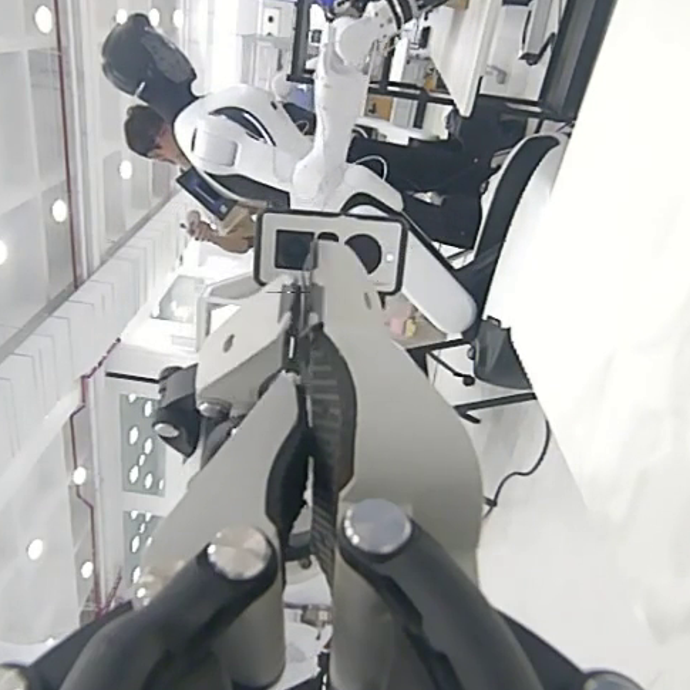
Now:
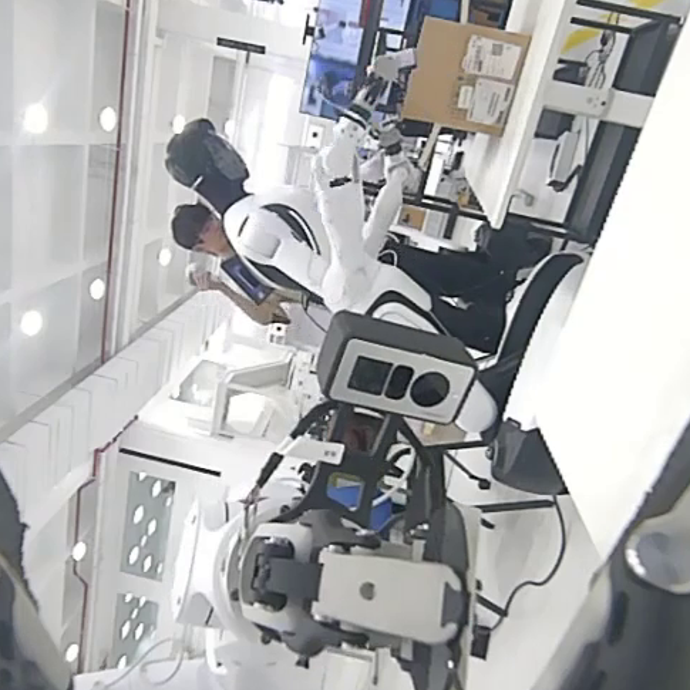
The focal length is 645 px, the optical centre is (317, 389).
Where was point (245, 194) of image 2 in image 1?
[194, 98]
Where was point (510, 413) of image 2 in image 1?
[489, 311]
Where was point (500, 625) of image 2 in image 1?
[490, 514]
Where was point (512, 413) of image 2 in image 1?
[492, 311]
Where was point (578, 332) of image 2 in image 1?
[552, 232]
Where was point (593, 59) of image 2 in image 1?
out of view
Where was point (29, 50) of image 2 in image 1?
out of view
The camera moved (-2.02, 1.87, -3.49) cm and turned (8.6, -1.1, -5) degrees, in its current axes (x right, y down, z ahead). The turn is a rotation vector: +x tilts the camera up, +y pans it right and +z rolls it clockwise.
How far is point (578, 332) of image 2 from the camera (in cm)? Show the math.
Same point in image 1: (552, 232)
Lens distortion: small
Without the rotation = (552, 232) rotated by (-8.6, 1.1, 5) degrees = (569, 352)
Shift in y = 352 - 332 = 20 px
Pixels from centre = 352 - 389 = -37 px
Depth = (focal length × move down - pixels from centre × move ahead) / shift = (645 × 1.87 - (-37) × (-3.49)) / 20 = (1206.15 - 129.13) / 20 = 1077.02 / 20 = 53.9 cm
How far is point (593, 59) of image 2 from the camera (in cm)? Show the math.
Same point in image 1: out of view, so can't triangulate
Estimated depth ≈ 273.3 cm
